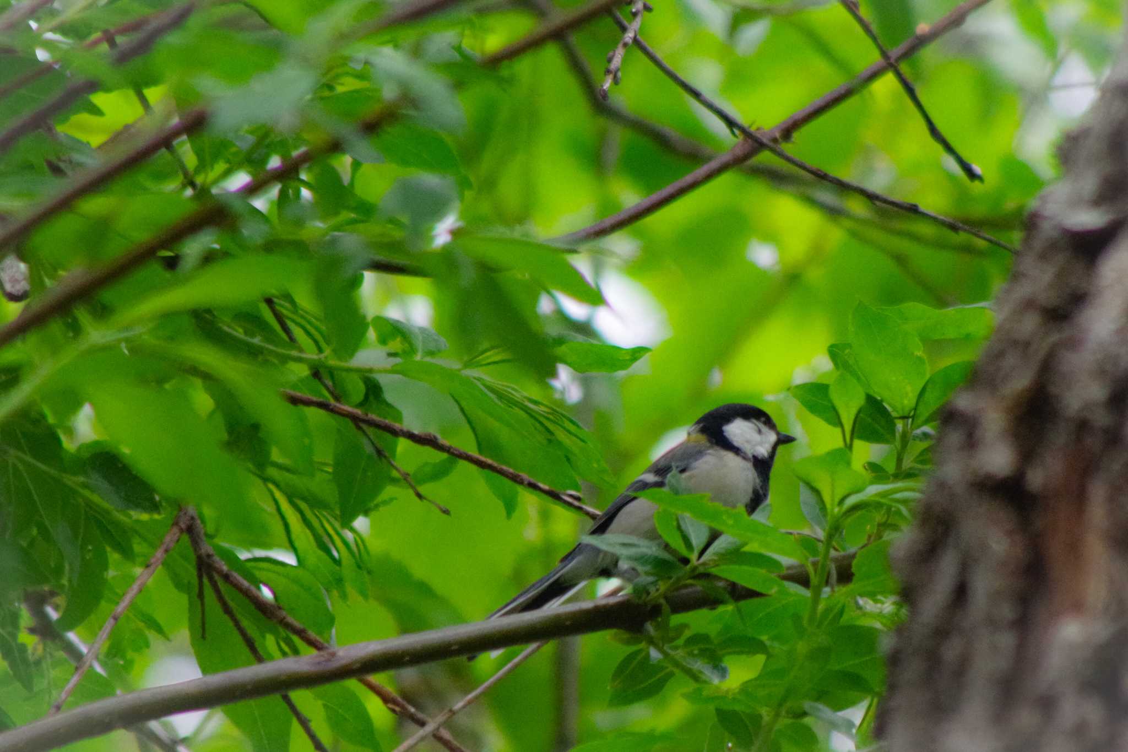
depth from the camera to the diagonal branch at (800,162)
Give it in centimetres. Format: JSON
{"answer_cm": 73}

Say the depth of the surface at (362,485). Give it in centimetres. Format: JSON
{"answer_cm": 67}

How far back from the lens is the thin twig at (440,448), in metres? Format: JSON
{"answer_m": 0.68}

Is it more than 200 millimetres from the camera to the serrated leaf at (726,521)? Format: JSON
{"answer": true}

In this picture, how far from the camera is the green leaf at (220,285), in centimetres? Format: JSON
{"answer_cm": 46}

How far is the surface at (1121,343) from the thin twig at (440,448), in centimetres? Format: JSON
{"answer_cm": 31}

